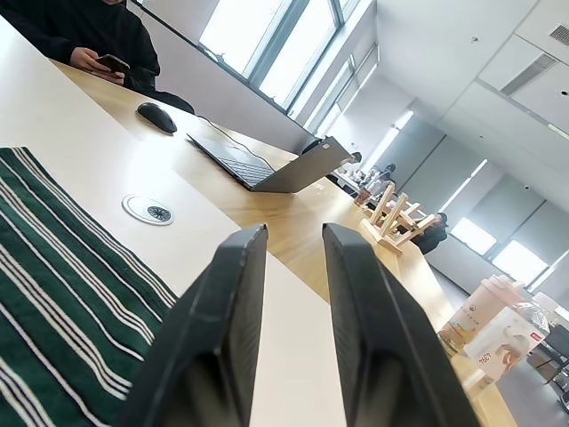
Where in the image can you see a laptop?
[268, 169]

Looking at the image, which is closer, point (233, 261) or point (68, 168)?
point (233, 261)

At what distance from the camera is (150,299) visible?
0.23 m

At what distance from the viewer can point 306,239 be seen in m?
0.64

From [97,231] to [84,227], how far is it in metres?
0.01

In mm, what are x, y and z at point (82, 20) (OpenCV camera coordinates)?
(-840, -833, 1079)

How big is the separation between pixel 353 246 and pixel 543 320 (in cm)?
50.4

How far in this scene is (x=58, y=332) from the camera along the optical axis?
17.0 centimetres

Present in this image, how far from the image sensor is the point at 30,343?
15.5 centimetres

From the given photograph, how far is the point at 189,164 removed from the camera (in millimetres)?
585

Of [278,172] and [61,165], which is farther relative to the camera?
[278,172]

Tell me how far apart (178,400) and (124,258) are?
238mm

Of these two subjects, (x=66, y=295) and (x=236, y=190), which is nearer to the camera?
(x=66, y=295)

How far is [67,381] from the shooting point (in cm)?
15.2

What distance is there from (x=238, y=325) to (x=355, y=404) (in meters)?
0.03

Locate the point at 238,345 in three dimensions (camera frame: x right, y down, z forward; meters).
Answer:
(-0.012, 0.029, 0.064)

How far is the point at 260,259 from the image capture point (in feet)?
0.29

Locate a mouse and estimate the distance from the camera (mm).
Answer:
(158,117), 657 mm

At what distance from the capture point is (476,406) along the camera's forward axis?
0.43 metres
